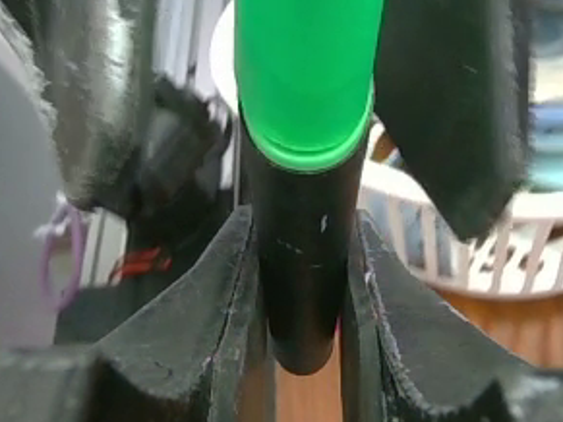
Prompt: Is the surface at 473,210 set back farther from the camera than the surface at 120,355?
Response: yep

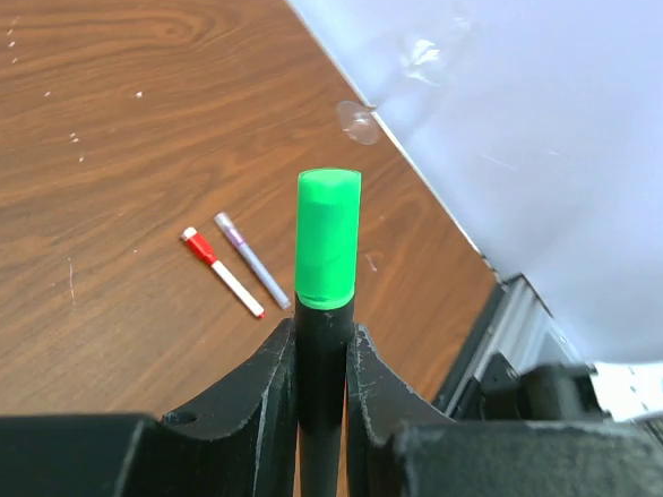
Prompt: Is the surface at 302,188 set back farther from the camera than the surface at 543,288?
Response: nope

